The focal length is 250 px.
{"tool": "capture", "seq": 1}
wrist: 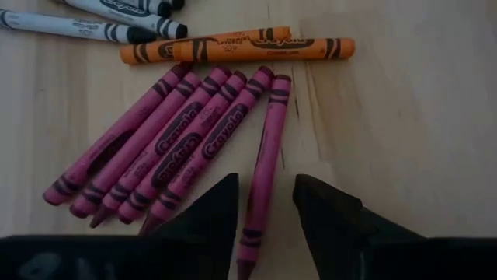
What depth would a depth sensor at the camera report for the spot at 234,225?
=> 90 millimeters.
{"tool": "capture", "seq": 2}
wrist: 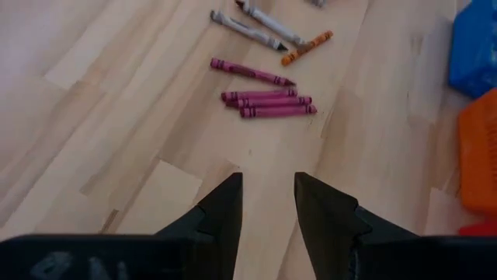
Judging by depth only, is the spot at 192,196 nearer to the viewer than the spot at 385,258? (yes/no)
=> No.
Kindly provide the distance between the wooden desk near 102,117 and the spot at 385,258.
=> 231 millimeters.
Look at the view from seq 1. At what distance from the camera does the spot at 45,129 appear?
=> 123 millimeters.
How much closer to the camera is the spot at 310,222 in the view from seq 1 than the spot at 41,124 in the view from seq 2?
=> 108 millimeters.
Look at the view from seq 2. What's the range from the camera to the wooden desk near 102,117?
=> 215 millimeters.
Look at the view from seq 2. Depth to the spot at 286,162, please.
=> 246 millimeters.
